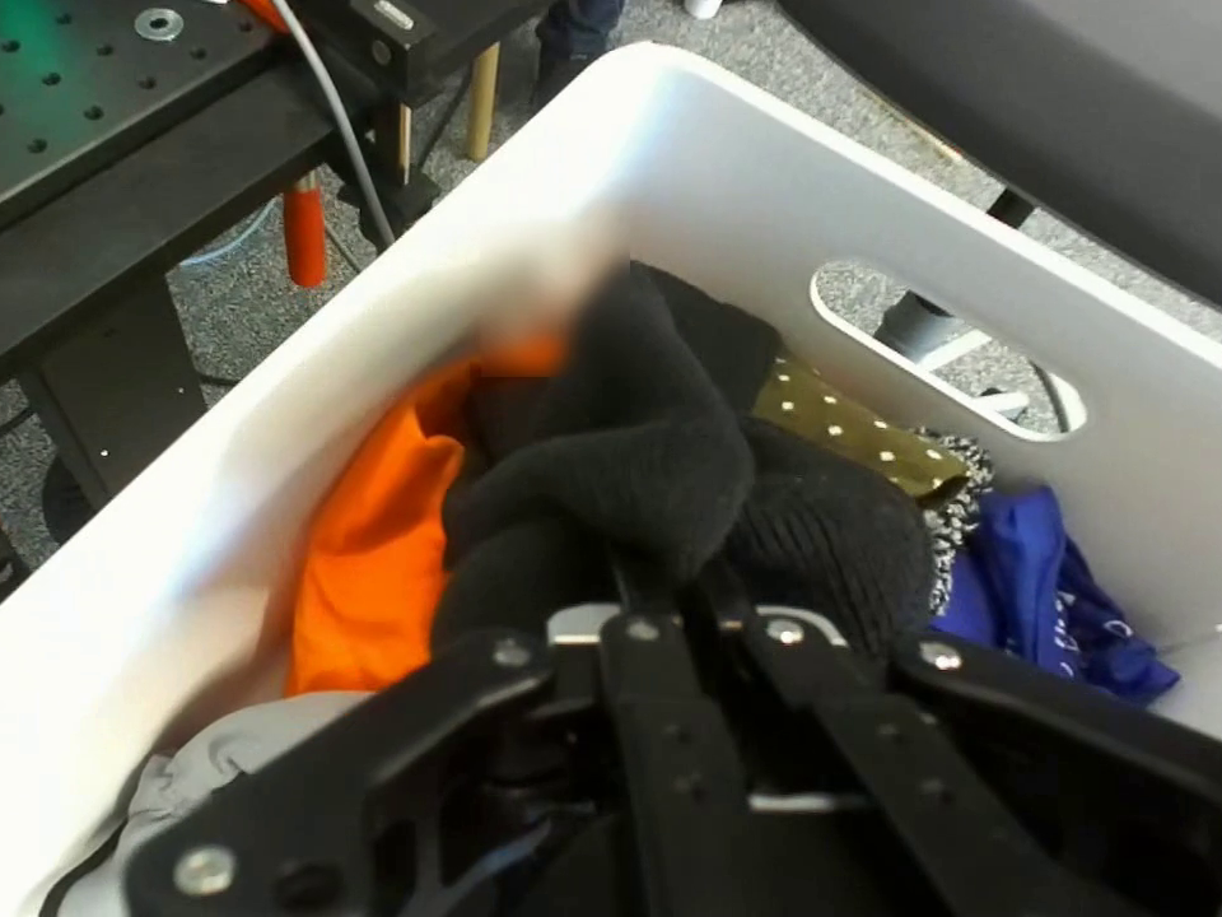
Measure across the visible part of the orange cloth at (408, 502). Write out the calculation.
Actual size ~ 12.6 cm
Edge pixels: (325, 690), (471, 362)
Size in the image = sqrt((471 - 325)**2 + (690 - 362)**2) = 359 px
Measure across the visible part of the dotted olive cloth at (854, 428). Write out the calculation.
Actual size ~ 7.0 cm
Edge pixels: (765, 381), (957, 483)
Size in the image = sqrt((957 - 765)**2 + (483 - 381)**2) = 217 px
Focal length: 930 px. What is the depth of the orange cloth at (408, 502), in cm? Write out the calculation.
Distance from the camera = focal length * actual size / size in the image = 930 * 12.6 / 359 = 32.6 cm
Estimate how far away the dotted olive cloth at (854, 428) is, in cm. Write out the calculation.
Distance from the camera = focal length * actual size / size in the image = 930 * 7.0 / 217 = 30.0 cm
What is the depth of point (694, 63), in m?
0.308
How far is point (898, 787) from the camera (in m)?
0.089
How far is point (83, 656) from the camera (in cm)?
23.4
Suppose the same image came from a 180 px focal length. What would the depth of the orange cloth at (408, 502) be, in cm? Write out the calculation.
Distance from the camera = focal length * actual size / size in the image = 180 * 12.6 / 359 = 6.3 cm
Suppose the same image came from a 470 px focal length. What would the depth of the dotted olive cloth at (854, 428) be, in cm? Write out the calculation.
Distance from the camera = focal length * actual size / size in the image = 470 * 7.0 / 217 = 15.2 cm
